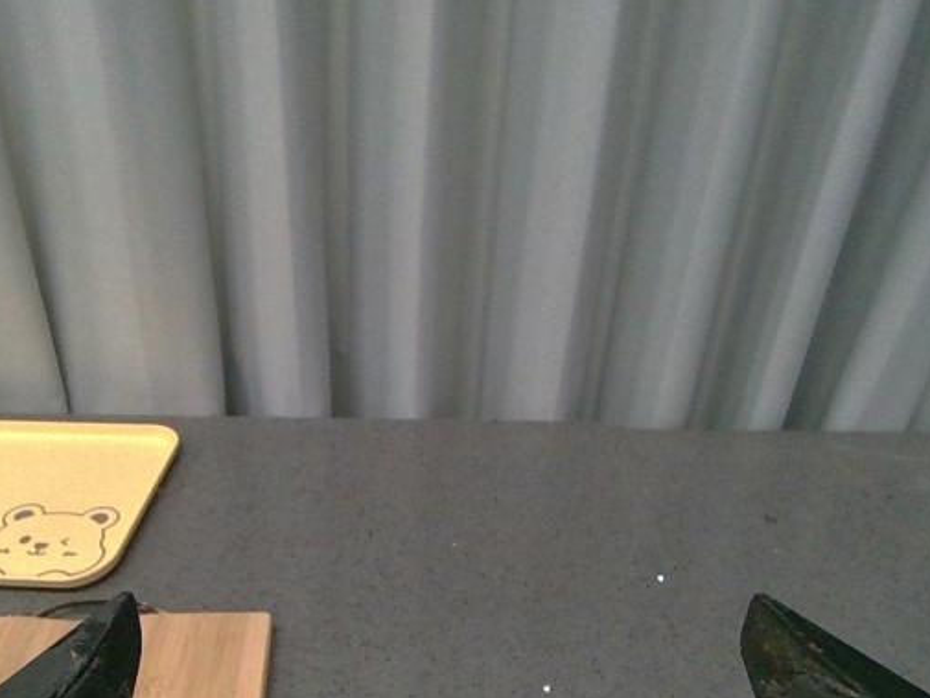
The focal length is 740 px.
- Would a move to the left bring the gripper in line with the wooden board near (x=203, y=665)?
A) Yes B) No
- A) Yes
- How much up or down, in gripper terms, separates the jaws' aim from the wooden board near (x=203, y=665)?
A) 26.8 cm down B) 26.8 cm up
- A) 26.8 cm down
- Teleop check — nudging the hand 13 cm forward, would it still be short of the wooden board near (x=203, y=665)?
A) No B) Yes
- B) Yes
